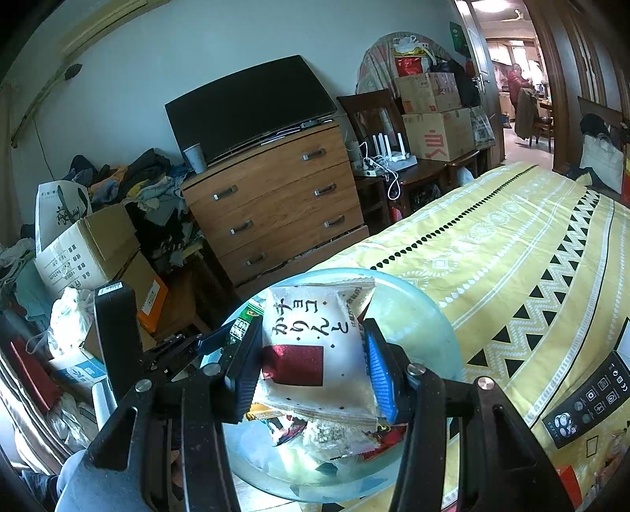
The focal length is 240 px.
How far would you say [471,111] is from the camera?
123.3cm

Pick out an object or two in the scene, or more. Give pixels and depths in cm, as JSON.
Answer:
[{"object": "dark red square", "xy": [311, 351], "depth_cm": 10.1}, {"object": "bowl", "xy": [433, 335], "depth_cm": 27.2}]

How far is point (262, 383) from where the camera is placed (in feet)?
0.320

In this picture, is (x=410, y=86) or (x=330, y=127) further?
(x=410, y=86)

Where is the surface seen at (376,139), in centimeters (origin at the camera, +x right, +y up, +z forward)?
(37.4, 73.5, 128.5)

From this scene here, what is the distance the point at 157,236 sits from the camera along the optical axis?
36.37 inches

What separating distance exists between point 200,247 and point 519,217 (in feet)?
4.055

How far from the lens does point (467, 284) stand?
1.390 ft

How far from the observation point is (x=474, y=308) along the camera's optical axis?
1.240 feet

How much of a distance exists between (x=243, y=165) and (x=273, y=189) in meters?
0.170

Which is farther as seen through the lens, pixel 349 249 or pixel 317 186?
pixel 317 186

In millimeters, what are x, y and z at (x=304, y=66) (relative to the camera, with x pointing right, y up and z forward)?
(-58, 1117, 1044)

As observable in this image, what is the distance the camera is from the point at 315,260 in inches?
49.37

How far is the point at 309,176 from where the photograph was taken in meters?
1.042

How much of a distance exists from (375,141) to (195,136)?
3.314ft

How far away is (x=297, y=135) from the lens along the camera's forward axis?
0.936m

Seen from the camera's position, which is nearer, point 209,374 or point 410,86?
point 209,374

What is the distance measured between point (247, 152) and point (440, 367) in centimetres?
99.4
